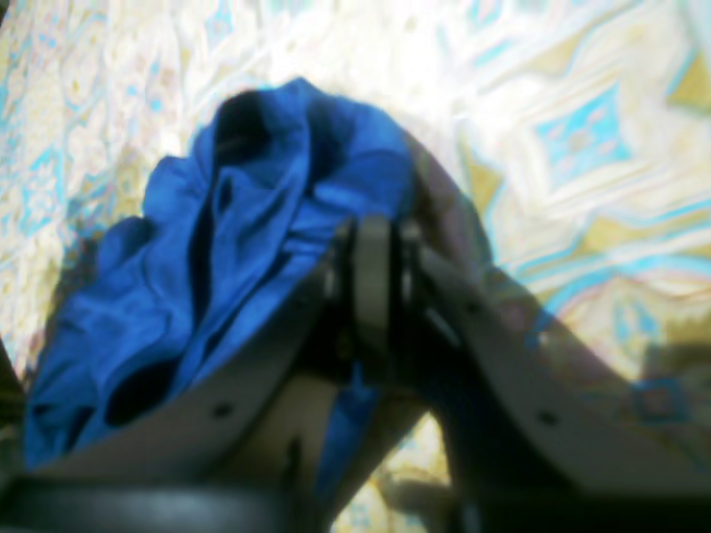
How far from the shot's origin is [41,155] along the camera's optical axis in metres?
0.419

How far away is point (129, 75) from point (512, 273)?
1.112ft

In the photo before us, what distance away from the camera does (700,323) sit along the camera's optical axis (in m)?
0.113

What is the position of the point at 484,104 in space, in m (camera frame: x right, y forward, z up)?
(0.052, 0.159, 0.065)

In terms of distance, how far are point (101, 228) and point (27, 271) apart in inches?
5.47

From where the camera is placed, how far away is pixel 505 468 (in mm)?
62

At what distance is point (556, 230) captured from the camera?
0.456 ft

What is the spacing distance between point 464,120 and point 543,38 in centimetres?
4.0

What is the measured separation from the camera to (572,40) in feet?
0.468

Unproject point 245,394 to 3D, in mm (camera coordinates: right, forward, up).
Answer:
(-17, 64, -20)

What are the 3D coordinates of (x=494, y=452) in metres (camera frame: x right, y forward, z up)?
(0.023, 0.065, -0.031)

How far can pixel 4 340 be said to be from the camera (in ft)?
1.366

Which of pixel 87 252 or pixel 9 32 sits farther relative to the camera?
pixel 9 32

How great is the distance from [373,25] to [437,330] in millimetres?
173

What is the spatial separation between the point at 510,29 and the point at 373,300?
133 millimetres

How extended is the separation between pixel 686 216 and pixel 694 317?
31 millimetres

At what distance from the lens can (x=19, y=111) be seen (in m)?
0.469

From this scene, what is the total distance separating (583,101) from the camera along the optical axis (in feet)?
0.453

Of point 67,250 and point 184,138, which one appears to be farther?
point 67,250

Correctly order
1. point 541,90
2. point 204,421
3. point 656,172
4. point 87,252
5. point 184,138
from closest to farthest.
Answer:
point 204,421 → point 656,172 → point 541,90 → point 184,138 → point 87,252

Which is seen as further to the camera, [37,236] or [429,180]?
[37,236]

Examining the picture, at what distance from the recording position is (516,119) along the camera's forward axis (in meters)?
0.151

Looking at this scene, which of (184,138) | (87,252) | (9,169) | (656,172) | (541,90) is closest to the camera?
(656,172)
